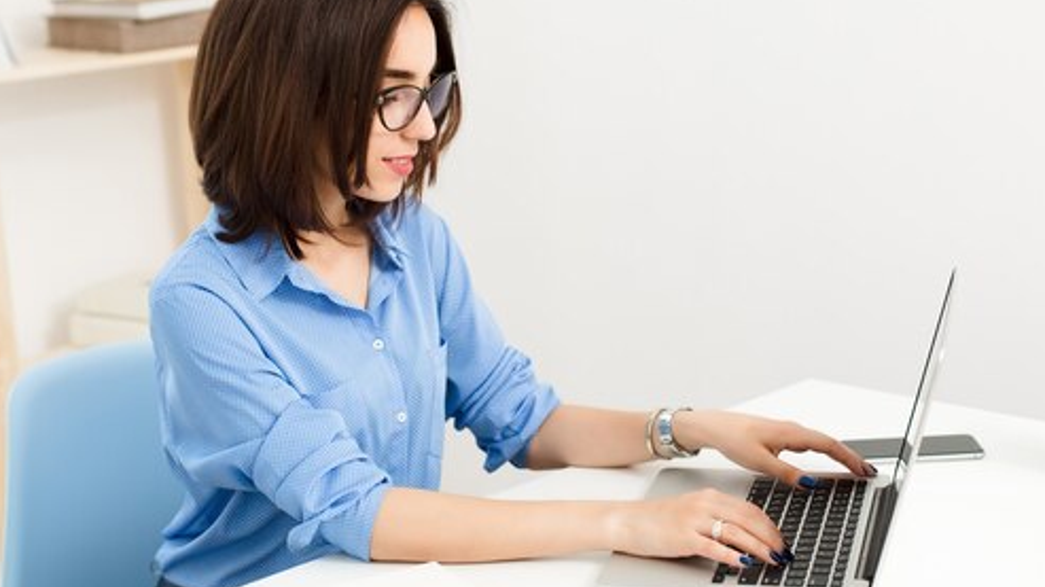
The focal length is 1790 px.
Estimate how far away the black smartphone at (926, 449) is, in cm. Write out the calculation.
Opposite edges: (851, 448), (982, 446)
Actual size across the view ≈ 13.7 cm
Size in the image = √((982 − 851)² + (448 − 446)²) = 131 px
Distance from the camera = focal length × actual size / size in the image = 1790 × 13.7 / 131 = 187.2 cm
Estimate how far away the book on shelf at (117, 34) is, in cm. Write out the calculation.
Opposite edges: (48, 34), (201, 31)
Actual size across the view ≈ 26.1 cm
Size in the image = √((201 − 48)² + (34 − 31)²) = 153 px
Distance from the camera = focal length × actual size / size in the image = 1790 × 26.1 / 153 = 305.4 cm
